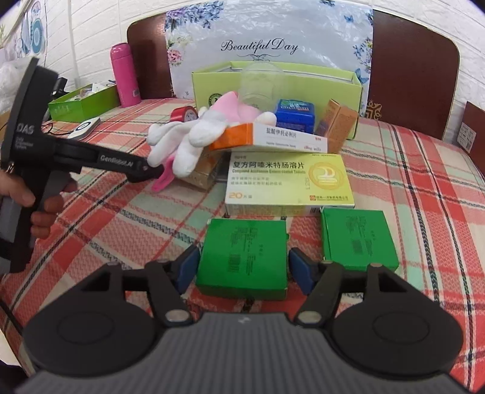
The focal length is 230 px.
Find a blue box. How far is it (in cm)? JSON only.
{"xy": [294, 115], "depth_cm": 26.2}
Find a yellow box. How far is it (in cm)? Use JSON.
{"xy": [288, 182], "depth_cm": 20.5}
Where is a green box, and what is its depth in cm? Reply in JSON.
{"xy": [242, 252], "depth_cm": 13.6}
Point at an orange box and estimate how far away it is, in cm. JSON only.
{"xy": [267, 138], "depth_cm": 18.2}
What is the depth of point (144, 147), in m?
0.330
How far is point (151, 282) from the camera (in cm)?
7.4
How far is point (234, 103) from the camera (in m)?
0.285
